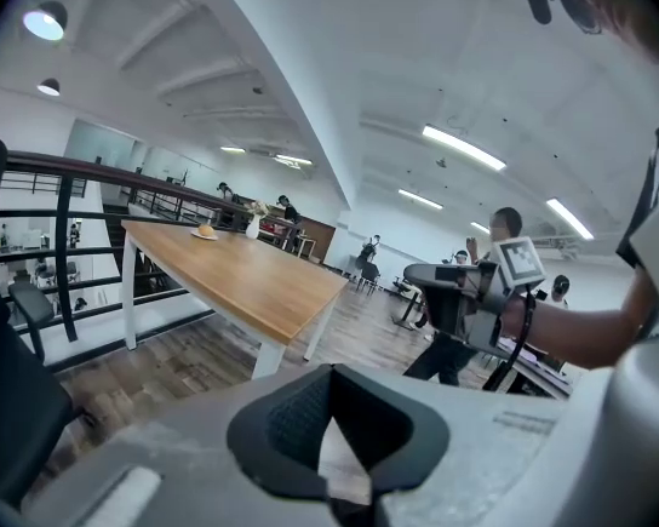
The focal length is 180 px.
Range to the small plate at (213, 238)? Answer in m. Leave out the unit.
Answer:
0.94
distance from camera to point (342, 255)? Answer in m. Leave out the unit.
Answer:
6.00
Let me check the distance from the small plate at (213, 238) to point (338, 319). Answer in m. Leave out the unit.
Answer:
2.06
